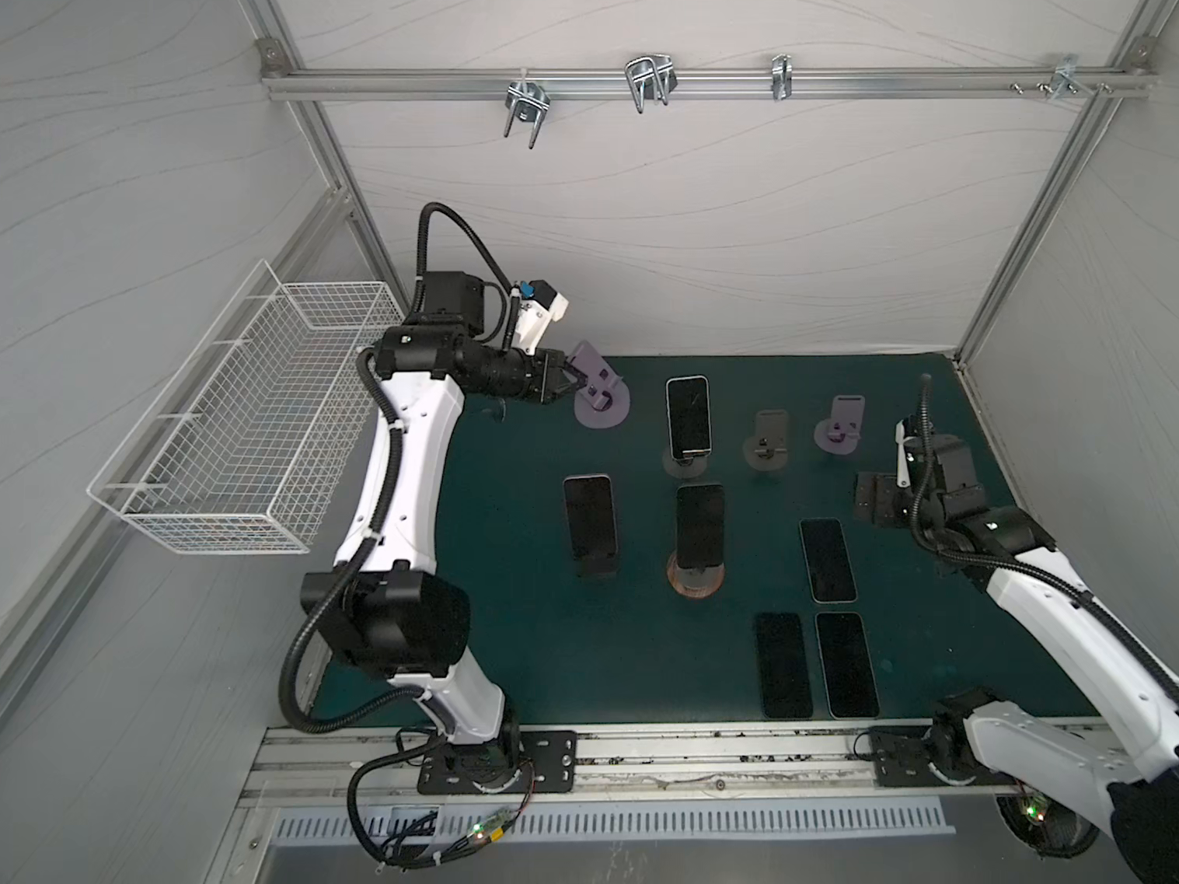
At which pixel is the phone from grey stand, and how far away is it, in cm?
(844, 648), 84.2 cm
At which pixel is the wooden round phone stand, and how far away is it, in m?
(703, 585), 0.908 m
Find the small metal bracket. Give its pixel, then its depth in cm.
(783, 85), 80.4 cm
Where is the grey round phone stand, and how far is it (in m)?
(765, 449), 1.041 m
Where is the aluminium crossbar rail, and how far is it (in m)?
(656, 88), 0.745 m
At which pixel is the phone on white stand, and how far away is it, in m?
(687, 397), 0.977 m
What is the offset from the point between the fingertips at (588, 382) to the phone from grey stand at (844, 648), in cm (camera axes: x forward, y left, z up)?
7.9, -36.7, -39.1
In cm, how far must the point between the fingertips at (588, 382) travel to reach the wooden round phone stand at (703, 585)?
38.4
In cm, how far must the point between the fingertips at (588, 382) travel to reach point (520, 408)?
11.2
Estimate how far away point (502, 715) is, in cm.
66.5
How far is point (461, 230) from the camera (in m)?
0.70
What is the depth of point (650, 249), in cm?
108.2
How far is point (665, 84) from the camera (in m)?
0.75
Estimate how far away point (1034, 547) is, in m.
0.54
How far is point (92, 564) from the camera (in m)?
0.52
